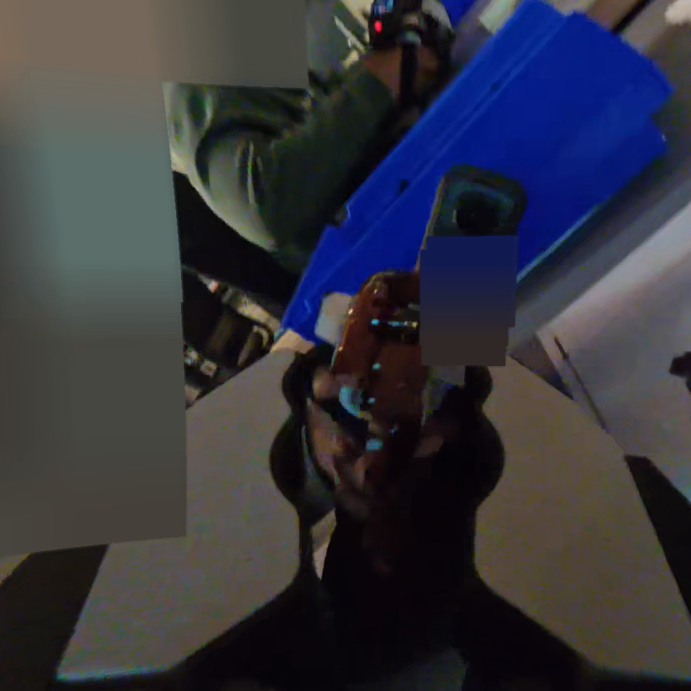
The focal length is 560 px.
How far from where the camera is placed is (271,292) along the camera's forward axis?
3.543ft

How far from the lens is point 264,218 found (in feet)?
2.953

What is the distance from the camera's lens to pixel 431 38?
980mm

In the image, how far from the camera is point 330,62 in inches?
182.56

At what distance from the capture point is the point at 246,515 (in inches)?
3.17

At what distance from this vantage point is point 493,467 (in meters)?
0.089

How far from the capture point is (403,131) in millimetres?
921

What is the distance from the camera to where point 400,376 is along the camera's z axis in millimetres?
138

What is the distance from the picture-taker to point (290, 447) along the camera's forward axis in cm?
9.7
